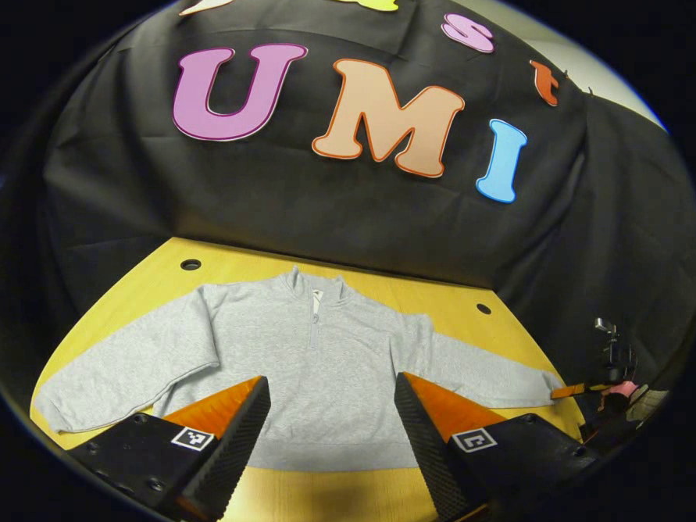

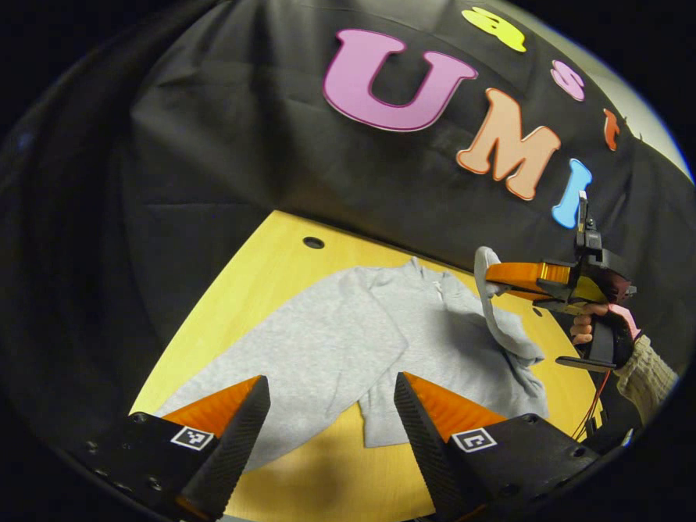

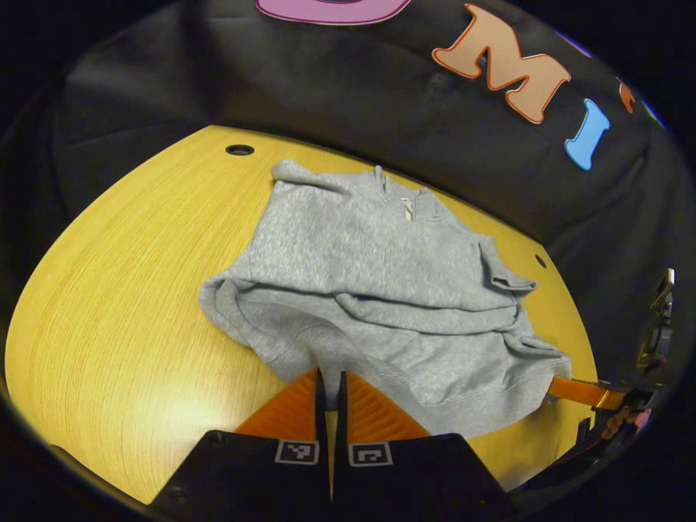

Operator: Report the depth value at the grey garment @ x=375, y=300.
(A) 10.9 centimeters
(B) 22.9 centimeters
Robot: (B) 22.9 centimeters
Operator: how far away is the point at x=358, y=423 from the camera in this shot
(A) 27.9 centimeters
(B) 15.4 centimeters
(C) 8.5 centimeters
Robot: (C) 8.5 centimeters
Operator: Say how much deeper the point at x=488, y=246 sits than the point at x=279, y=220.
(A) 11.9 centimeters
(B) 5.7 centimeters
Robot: (A) 11.9 centimeters
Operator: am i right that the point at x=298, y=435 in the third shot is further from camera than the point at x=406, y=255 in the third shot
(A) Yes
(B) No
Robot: (B) No
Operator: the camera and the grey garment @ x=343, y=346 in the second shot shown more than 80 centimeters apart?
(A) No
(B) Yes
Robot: (A) No
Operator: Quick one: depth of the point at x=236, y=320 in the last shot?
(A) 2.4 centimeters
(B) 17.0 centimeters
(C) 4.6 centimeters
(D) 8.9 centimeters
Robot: (B) 17.0 centimeters
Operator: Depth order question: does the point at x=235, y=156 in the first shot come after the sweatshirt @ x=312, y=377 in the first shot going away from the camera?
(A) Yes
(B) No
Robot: (A) Yes
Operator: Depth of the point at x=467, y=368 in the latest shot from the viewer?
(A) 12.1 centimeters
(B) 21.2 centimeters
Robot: (B) 21.2 centimeters
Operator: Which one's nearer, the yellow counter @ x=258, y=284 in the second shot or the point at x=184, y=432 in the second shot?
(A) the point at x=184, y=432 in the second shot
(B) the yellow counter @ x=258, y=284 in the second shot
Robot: (A) the point at x=184, y=432 in the second shot
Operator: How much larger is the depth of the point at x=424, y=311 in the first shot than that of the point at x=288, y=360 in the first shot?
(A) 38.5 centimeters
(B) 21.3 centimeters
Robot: (B) 21.3 centimeters
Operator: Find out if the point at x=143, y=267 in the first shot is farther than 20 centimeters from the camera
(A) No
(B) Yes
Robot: (B) Yes
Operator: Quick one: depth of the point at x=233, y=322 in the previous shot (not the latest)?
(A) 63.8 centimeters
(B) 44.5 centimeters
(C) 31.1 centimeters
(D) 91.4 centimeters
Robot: (C) 31.1 centimeters
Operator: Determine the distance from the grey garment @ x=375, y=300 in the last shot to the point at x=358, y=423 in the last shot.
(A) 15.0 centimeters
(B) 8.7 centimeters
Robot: (A) 15.0 centimeters
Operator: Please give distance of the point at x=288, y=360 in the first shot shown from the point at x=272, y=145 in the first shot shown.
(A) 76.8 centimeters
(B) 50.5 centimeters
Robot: (B) 50.5 centimeters
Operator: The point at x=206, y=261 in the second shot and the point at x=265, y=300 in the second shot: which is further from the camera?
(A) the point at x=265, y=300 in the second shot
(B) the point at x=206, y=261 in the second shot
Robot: (B) the point at x=206, y=261 in the second shot
